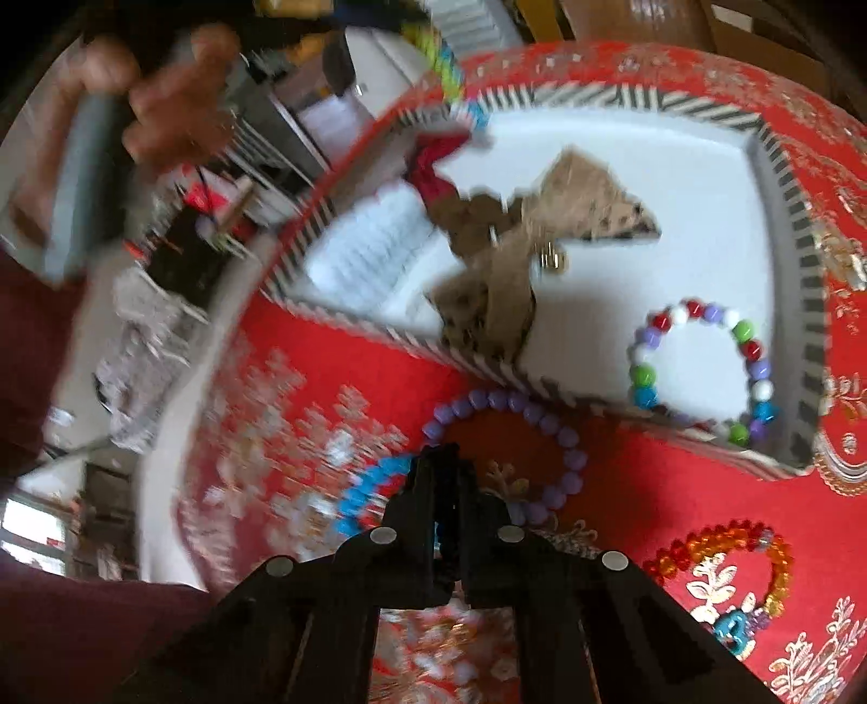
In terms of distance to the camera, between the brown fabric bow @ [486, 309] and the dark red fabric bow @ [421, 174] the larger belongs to the dark red fabric bow.
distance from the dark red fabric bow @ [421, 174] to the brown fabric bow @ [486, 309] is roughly 15.9 centimeters
